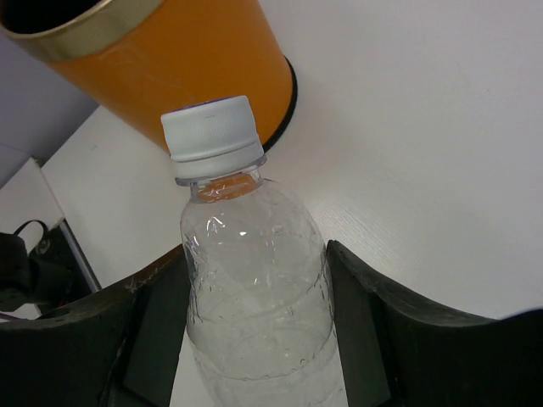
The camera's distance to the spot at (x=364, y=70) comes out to 453 millimetres.
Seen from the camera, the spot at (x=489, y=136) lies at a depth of 371 millimetres.
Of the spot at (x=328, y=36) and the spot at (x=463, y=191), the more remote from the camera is the spot at (x=328, y=36).
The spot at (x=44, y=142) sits 650 millimetres from the camera.
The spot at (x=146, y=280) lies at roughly 101 millimetres from the camera.
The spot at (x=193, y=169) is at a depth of 118 millimetres.
